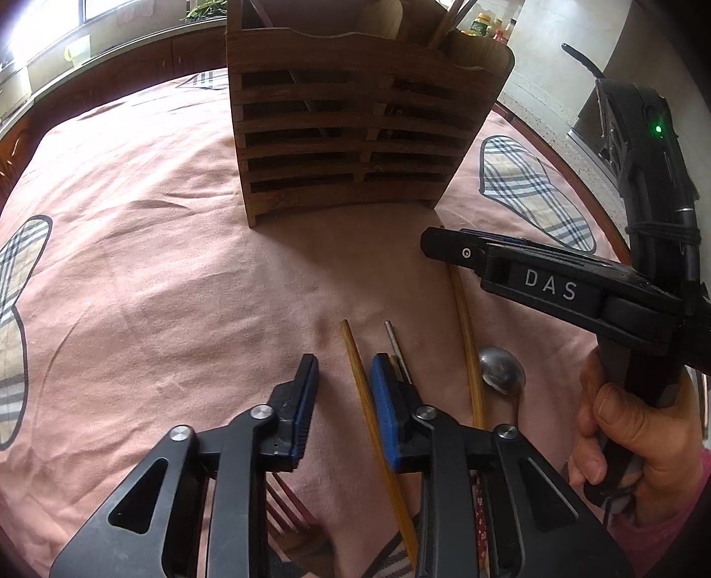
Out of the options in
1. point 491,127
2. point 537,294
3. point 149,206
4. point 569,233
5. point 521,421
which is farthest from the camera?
point 491,127

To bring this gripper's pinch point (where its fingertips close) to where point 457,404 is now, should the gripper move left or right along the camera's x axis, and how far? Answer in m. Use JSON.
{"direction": "right", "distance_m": 0.059}

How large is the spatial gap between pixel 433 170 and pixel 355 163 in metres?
0.057

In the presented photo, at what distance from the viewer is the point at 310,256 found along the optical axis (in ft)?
0.500

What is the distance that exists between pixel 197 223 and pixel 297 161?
0.075 meters

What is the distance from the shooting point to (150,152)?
177mm

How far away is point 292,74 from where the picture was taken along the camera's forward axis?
0.279 feet

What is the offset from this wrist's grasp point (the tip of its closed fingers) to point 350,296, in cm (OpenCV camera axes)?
(0.5, -3.2, 1.3)

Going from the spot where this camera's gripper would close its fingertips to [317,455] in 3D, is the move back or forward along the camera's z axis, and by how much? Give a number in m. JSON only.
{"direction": "back", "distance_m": 0.027}

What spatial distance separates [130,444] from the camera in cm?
8.4

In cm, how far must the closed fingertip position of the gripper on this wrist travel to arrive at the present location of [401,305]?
4.5

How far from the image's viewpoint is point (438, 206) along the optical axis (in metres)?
0.198

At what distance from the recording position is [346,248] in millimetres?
159

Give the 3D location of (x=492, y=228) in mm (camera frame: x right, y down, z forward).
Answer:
(123, -52, 197)

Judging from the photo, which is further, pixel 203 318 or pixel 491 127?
pixel 491 127

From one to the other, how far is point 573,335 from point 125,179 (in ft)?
1.244

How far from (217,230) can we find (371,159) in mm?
100

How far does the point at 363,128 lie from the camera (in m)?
0.121

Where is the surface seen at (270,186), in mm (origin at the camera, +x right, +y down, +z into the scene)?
(-39, -57, 138)

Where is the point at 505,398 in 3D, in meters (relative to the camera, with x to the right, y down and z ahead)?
(0.093, 0.061, 0.127)

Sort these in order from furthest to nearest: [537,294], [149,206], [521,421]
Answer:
1. [149,206]
2. [521,421]
3. [537,294]

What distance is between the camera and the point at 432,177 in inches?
6.71

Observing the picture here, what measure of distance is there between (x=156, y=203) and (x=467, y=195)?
24.7 cm

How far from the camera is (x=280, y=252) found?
15.0cm

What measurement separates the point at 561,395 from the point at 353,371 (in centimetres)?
14.7

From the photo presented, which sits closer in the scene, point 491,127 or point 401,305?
point 401,305

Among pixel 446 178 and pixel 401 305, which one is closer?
pixel 401 305
